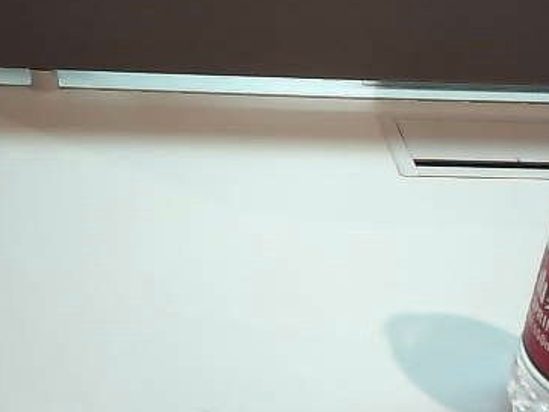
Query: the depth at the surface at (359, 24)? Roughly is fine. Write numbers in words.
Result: sixty centimetres
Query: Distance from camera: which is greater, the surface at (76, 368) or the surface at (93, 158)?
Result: the surface at (93, 158)
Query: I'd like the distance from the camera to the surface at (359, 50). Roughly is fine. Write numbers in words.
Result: sixty-two centimetres
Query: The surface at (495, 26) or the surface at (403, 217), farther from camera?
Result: the surface at (495, 26)
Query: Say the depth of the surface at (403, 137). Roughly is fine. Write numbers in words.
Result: fifty-eight centimetres
